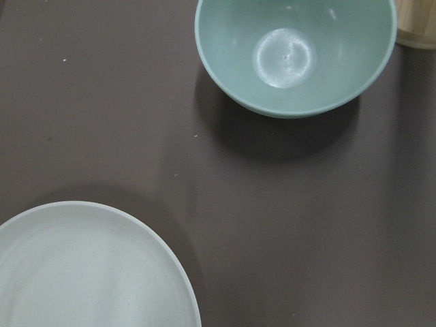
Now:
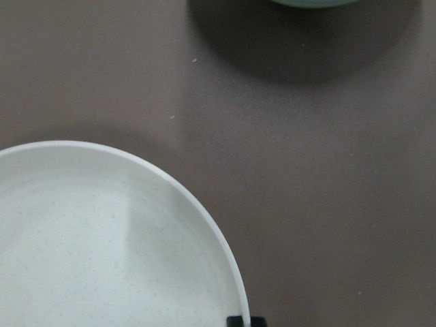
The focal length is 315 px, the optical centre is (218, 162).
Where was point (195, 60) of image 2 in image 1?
[196, 136]
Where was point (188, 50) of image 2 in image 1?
[192, 128]
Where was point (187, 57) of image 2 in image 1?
[191, 133]
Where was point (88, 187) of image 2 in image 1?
[112, 220]
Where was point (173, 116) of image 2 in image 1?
[177, 175]
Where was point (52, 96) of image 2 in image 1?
[93, 151]
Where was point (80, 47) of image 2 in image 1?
[116, 117]
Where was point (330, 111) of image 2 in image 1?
[287, 183]
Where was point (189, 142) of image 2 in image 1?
[186, 195]
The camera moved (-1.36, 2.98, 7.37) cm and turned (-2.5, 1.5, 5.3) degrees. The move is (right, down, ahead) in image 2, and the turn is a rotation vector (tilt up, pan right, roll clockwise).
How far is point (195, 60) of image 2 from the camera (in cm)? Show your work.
Same point in image 1: (196, 136)
Lens distortion: small
With the camera's turn undone = (196, 136) rotated by (2.5, -1.5, -5.3) degrees = (185, 125)
Disparity in y = 125 - 60 = 65 px
Pixels from centre = 125 - 162 = -37 px
Depth = (focal length × move down - pixels from centre × move ahead) / disparity = (315 × 2.98 - (-37) × 7.37) / 65 = (938.7 - (-272.69)) / 65 = 1211.39 / 65 = 18.6 cm
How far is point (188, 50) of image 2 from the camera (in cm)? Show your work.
Same point in image 1: (192, 128)
Lens distortion: small
With the camera's turn undone = (192, 128) rotated by (2.5, -1.5, -5.3) degrees = (180, 117)
Disparity in y = 117 - 50 = 67 px
Pixels from centre = 117 - 162 = -45 px
Depth = (focal length × move down - pixels from centre × move ahead) / disparity = (315 × 2.98 - (-45) × 7.37) / 67 = (938.7 - (-331.65)) / 67 = 1270.35 / 67 = 19.0 cm
